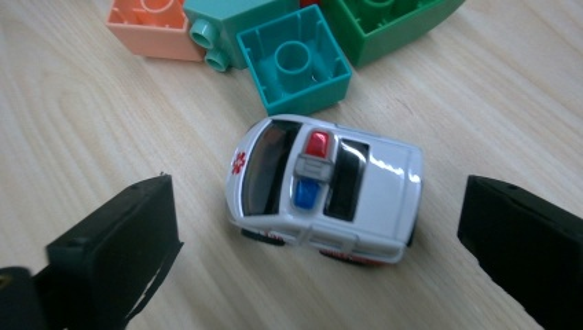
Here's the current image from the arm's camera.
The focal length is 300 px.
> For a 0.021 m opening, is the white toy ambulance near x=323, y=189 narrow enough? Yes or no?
No.
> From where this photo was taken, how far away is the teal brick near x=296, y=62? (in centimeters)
About 11.0 cm.
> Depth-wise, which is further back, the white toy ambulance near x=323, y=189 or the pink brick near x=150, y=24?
The pink brick.
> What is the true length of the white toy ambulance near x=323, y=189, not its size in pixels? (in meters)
About 0.053 m.
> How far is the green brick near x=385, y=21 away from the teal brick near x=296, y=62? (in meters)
About 0.036 m.
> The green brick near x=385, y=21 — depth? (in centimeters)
About 10.9 cm.
